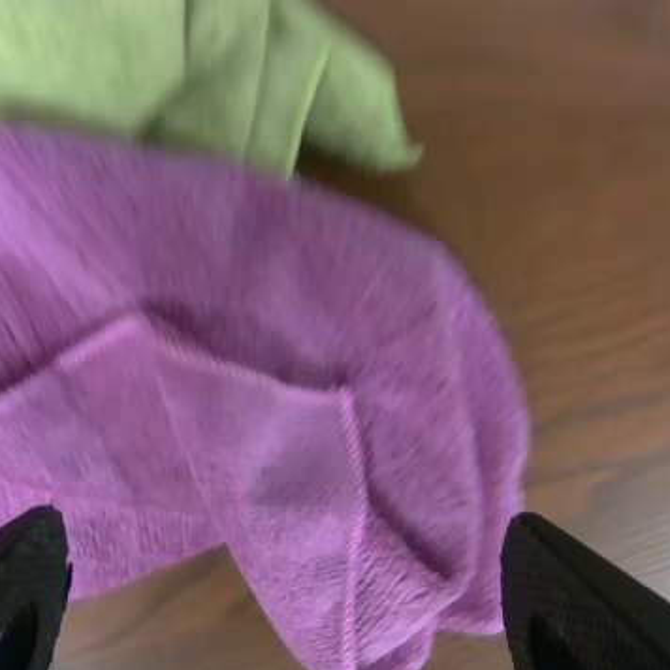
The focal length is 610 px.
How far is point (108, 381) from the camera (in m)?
0.210
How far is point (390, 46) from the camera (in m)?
0.312
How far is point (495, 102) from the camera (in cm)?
32.2
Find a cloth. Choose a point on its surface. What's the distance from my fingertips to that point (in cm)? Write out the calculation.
Where the fingertips would meet: at (279, 560), depth ≈ 9.5 cm
Cloth: at (145, 341), depth ≈ 21.1 cm
Forward = object depth − fingertip depth = 21.1 − 9.5 = 11.6 cm
Right of the fingertips ≈ -4.6 cm
Down from the fingertips ≈ -3.3 cm
Straight-line distance = √(forward² + right² + down²) = √(11.6² + (-4.6)² + (-3.3)²) = 12.9 cm
